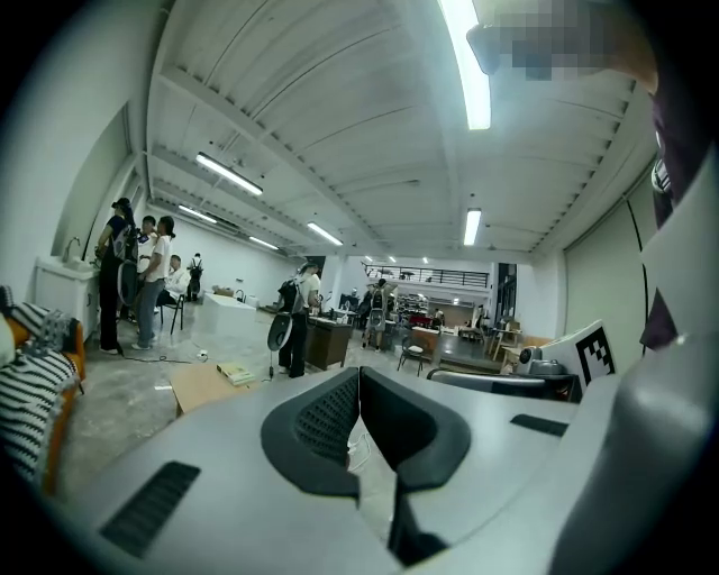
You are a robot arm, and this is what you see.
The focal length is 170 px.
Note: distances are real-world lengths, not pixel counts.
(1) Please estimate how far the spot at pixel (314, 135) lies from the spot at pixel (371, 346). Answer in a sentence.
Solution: The vector from the spot at pixel (314, 135) to the spot at pixel (371, 346) has a length of 4.46 m.
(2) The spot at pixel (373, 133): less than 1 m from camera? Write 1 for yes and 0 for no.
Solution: 0
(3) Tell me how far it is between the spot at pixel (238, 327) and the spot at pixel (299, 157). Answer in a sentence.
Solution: Going straight from the spot at pixel (238, 327) to the spot at pixel (299, 157) covers 3.28 m.
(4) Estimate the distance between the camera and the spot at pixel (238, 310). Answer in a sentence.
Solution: The camera sees the spot at pixel (238, 310) at a depth of 3.02 m.
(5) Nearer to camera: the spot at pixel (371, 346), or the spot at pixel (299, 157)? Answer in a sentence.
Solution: In the depth comparison of the spot at pixel (371, 346) and the spot at pixel (299, 157), the closer one is the spot at pixel (299, 157).
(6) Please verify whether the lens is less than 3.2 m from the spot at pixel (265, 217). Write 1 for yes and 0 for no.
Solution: 0
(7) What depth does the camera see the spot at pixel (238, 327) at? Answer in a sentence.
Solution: The image puts the spot at pixel (238, 327) at a depth of 3.01 m.
